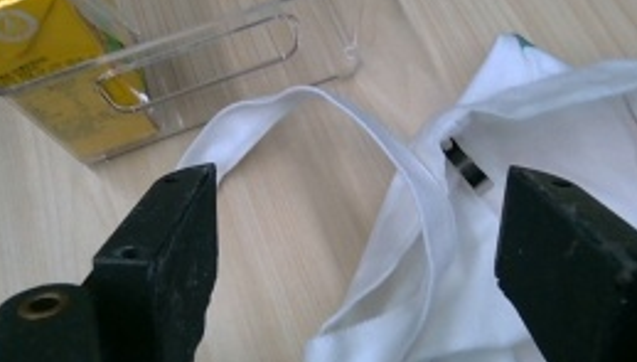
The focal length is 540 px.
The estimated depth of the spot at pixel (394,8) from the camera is 11.5 in.
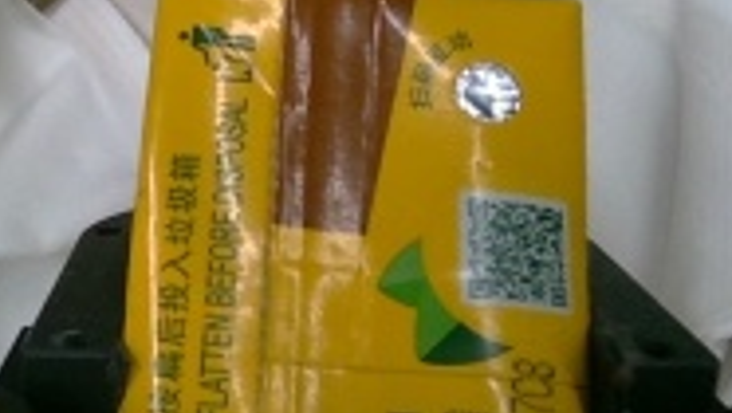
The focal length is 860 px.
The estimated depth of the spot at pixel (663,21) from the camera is 8.3 in.
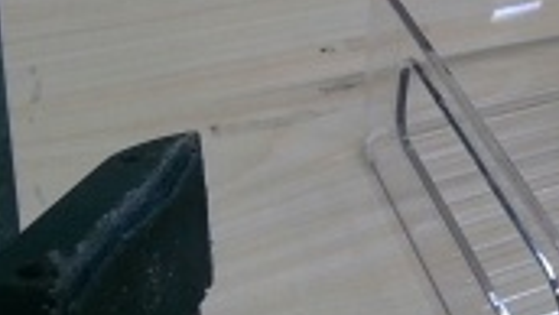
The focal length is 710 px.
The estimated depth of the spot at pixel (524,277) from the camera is 8.7 in.
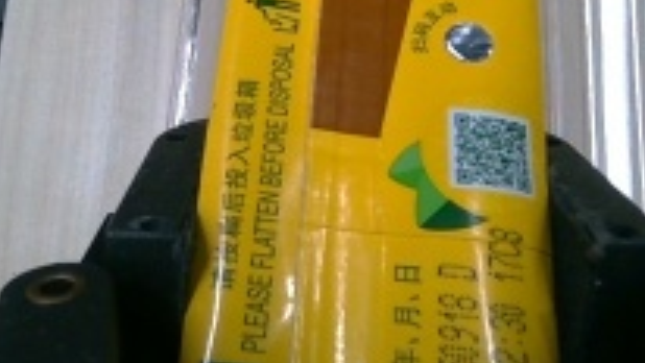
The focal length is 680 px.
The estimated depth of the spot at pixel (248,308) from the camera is 3.0 in.
